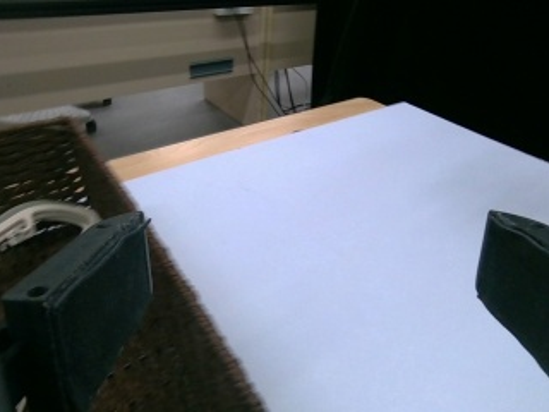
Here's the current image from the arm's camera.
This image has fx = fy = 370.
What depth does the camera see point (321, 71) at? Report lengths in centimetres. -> roughly 160.3 centimetres
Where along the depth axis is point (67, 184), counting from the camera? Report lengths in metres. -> roughly 0.362 metres
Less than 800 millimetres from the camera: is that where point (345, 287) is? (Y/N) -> Y
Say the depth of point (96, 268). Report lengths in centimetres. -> roughly 6.9 centimetres
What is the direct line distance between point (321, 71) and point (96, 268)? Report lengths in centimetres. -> roughly 166.1 centimetres
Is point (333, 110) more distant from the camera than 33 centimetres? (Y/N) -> Y
